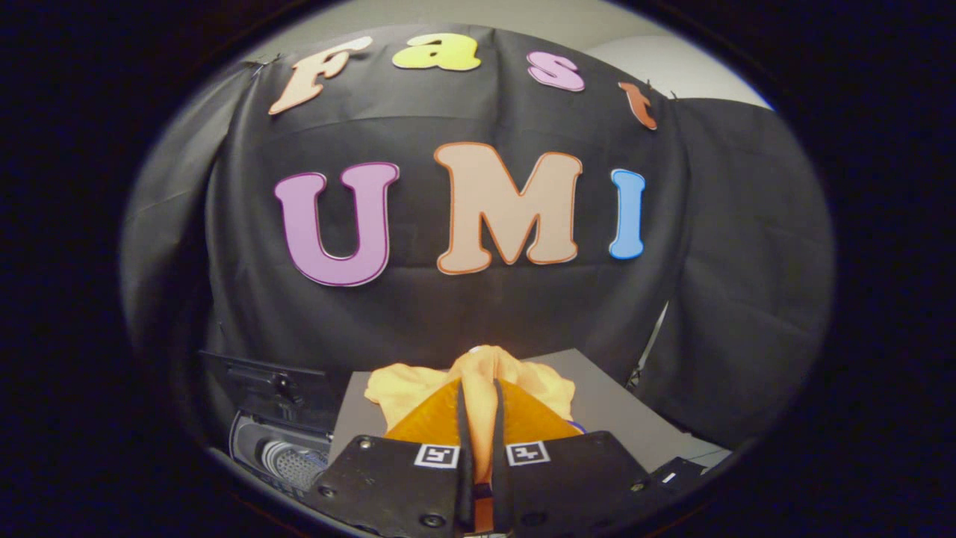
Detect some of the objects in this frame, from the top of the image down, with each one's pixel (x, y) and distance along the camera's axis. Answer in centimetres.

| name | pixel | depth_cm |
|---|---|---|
| beige letter M | [483, 189] | 43.9 |
| purple letter U | [298, 194] | 38.2 |
| blue letter I | [627, 243] | 59.4 |

